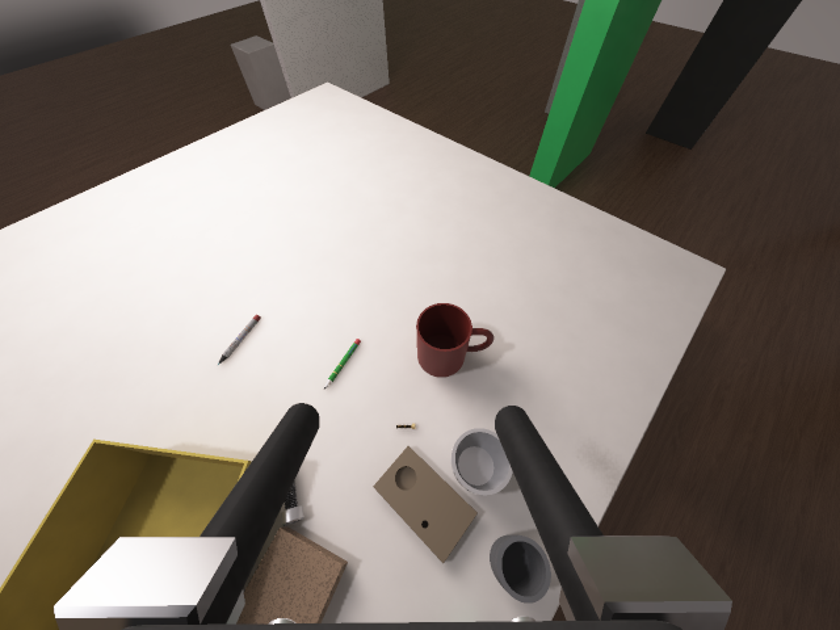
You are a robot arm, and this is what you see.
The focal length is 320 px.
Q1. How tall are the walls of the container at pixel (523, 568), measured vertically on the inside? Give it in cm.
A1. 5.3 centimetres

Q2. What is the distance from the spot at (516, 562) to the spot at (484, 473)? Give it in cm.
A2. 9.6 centimetres

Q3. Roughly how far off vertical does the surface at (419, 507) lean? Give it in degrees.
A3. 90°

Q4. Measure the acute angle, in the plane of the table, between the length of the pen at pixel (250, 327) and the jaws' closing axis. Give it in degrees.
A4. 66°

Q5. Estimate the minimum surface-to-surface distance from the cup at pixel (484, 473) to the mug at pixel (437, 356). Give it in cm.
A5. 9.2 centimetres

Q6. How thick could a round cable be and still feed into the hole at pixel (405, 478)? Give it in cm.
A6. 2.7 centimetres

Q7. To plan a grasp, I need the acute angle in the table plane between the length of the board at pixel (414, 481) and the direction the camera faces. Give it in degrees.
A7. 47°

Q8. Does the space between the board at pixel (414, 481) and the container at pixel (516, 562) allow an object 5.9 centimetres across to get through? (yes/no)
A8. No

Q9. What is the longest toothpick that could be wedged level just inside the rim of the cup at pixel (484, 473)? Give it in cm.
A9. 6.4 centimetres

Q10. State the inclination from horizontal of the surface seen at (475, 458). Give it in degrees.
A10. 0°

